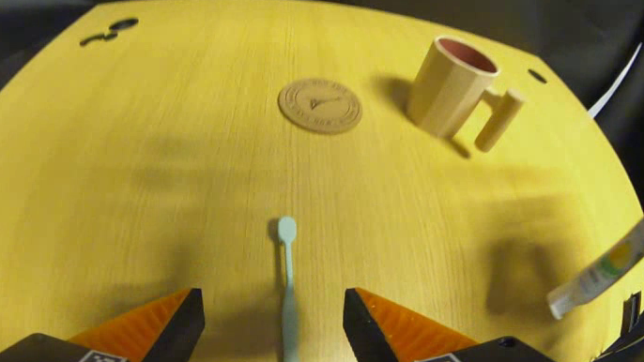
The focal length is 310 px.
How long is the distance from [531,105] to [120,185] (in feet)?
2.000

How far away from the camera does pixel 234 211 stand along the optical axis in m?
0.226

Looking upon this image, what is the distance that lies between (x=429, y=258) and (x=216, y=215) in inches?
6.86

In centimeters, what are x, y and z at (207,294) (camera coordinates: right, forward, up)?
(-7.6, 18.3, -9.0)

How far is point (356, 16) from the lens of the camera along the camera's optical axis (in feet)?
1.615

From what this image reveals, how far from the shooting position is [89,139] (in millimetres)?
237

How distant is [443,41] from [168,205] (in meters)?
0.323

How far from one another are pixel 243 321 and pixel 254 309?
0.013 meters

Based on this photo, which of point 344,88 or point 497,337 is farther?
point 344,88

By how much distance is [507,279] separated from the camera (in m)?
0.224

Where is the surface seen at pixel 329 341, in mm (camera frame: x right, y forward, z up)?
(10, 178, -124)

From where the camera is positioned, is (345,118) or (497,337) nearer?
(497,337)

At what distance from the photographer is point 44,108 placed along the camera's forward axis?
246mm

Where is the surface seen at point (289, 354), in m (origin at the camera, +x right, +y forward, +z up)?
(-0.016, 0.163, -0.128)

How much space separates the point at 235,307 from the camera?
0.596ft

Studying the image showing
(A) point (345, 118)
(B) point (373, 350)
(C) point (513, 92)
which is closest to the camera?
(B) point (373, 350)

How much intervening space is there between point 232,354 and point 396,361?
125mm

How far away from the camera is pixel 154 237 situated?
198 millimetres

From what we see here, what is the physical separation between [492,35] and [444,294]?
686 mm

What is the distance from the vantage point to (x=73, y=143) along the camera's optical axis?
0.751ft

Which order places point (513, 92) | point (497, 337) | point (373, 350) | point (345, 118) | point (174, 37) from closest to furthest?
point (373, 350) < point (497, 337) < point (513, 92) < point (345, 118) < point (174, 37)

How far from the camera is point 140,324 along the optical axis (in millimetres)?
97

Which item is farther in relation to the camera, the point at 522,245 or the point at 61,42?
the point at 61,42
